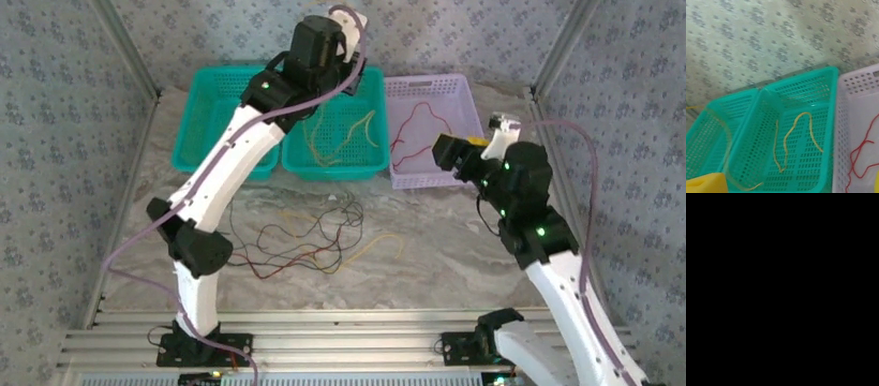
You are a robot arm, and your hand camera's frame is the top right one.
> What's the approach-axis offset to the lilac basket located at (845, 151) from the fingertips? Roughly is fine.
28 cm
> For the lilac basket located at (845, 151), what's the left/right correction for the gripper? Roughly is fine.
Right by 10 cm
